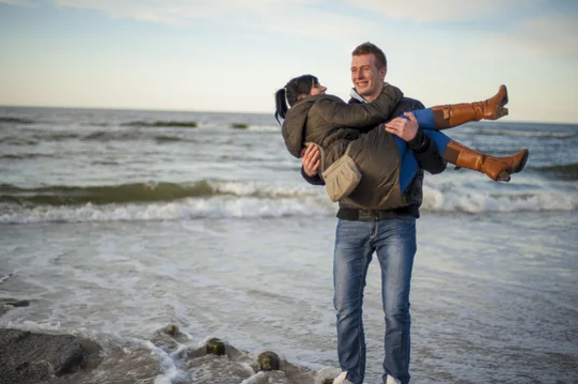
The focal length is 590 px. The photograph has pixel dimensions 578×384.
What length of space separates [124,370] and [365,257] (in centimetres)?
220

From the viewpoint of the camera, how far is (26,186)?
622 inches

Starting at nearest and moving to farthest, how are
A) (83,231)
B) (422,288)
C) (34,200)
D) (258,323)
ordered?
(258,323)
(422,288)
(83,231)
(34,200)

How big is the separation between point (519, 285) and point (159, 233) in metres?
6.29

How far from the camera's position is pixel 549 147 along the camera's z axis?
38997mm

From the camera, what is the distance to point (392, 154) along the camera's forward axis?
3.48 meters

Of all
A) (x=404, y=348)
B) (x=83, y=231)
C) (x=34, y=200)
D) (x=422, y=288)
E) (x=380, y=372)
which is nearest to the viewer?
(x=404, y=348)

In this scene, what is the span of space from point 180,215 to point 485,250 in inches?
255

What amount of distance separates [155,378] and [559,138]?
52.8 meters

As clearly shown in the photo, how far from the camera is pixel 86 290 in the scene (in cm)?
701

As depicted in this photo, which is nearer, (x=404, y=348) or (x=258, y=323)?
(x=404, y=348)

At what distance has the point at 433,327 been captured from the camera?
5919mm

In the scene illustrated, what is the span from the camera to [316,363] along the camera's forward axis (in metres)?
4.94

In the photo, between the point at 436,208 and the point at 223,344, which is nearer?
the point at 223,344

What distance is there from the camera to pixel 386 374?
382 centimetres

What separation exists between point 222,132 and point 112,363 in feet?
133

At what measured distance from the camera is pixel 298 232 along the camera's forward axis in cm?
1110

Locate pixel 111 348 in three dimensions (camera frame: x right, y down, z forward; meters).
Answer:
(-1.54, 1.36, 5.12)

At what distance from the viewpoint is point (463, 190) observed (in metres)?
17.5

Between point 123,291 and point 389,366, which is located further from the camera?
point 123,291

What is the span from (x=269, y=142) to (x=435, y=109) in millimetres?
31694

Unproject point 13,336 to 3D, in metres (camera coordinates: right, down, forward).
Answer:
(-2.25, 1.18, 4.79)

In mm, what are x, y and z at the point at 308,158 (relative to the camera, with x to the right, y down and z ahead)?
(118, -204, 3640)
